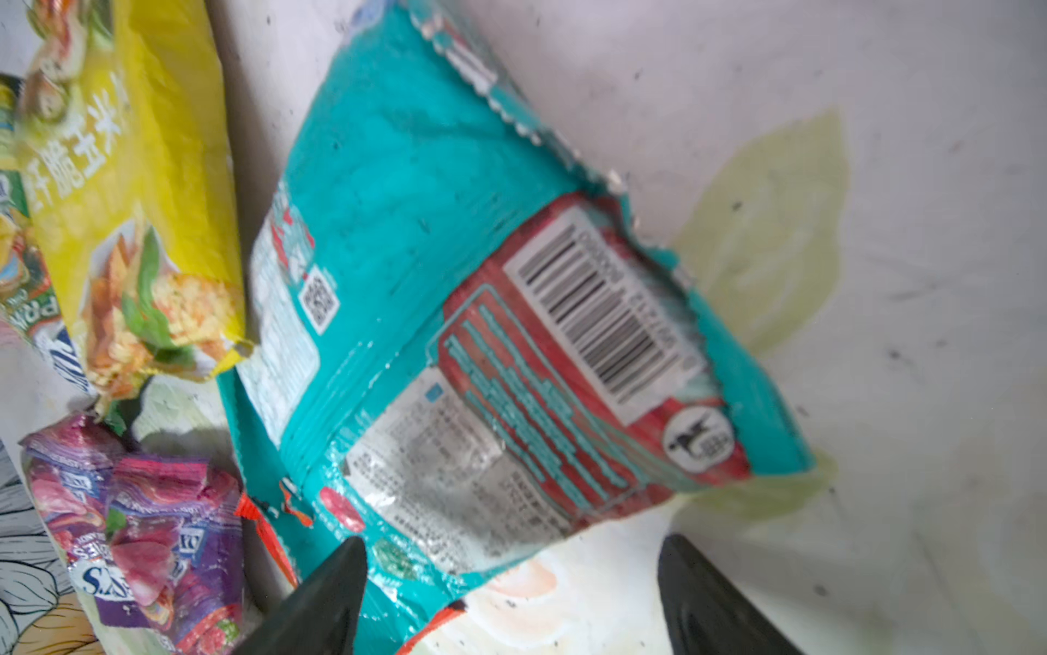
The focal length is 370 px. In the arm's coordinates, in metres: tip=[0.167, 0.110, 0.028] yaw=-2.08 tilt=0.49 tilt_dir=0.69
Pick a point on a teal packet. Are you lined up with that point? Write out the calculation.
Teal packet: at (492, 383)
Going straight down, the gripper lands at: (516, 551)
Gap right in the image ~ -0.001 m
Gap up in the image ~ 0.047 m
Image right, in the arm's axes = (cos(yaw), sin(yaw)) = (cos(-2.08), sin(-2.08)) = (-0.487, -0.873)
Image up, in the arm's axes = (-sin(yaw), cos(yaw)) = (0.873, -0.487)
Move = gap right * image right + gap up * image up = -0.001 * (-0.487, -0.873) + 0.047 * (0.873, -0.487) = (0.042, -0.022) m
New position = tip + move = (0.167, 0.110) + (0.042, -0.022) = (0.209, 0.088) m
Distance to move = sqrt(0.042**2 + (-0.022)**2) = 0.047 m
Lined up (within 0.02 m)? 0.047 >= 0.02, so no
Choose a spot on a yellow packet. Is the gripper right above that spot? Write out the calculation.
Yellow packet: at (121, 144)
Going straight down, the gripper lands at: (516, 551)
Gap right in the image ~ -0.137 m
Gap up in the image ~ 0.099 m
Image right, in the arm's axes = (cos(yaw), sin(yaw)) = (cos(-2.08), sin(-2.08)) = (-0.487, -0.873)
Image up, in the arm's axes = (-sin(yaw), cos(yaw)) = (0.873, -0.487)
Move = gap right * image right + gap up * image up = -0.137 * (-0.487, -0.873) + 0.099 * (0.873, -0.487) = (0.153, 0.071) m
New position = tip + move = (0.167, 0.110) + (0.153, 0.071) = (0.320, 0.181) m
Distance to move = sqrt(0.153**2 + 0.071**2) = 0.169 m
Lined up (within 0.02 m)? 0.169 >= 0.02, so no
